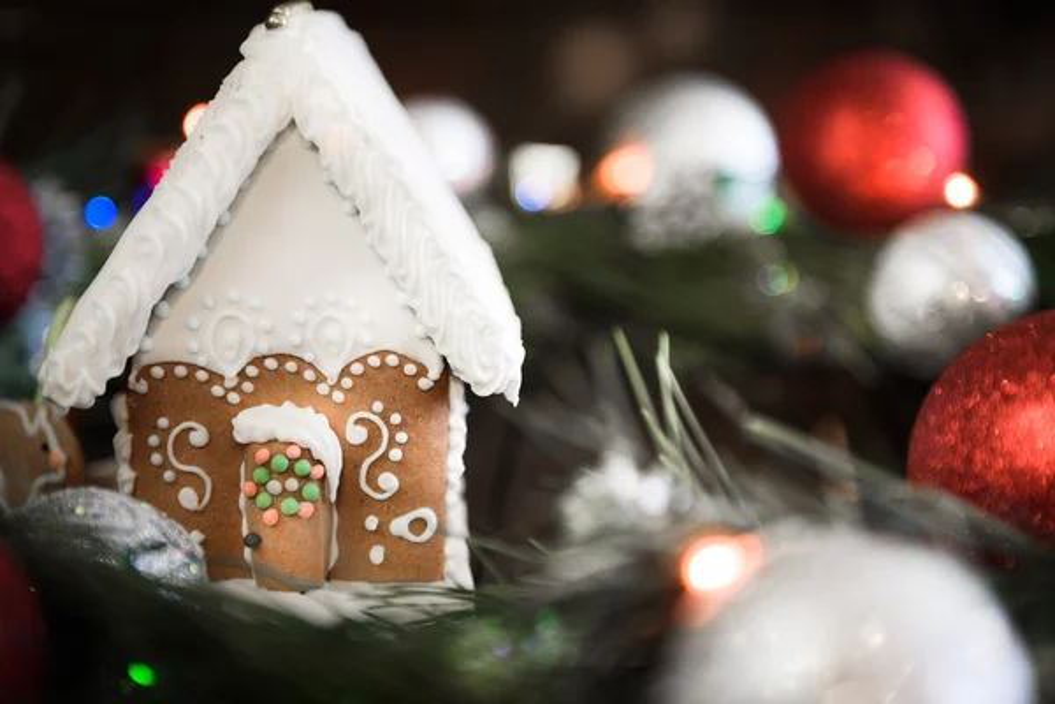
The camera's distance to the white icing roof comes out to 0.437 m.
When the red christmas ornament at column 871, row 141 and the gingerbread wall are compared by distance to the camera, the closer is the gingerbread wall.
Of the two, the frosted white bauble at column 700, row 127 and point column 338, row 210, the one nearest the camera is point column 338, row 210.
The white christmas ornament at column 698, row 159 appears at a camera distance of 0.720 m.
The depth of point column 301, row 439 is 0.432 m.
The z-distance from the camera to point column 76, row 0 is 0.931 m.
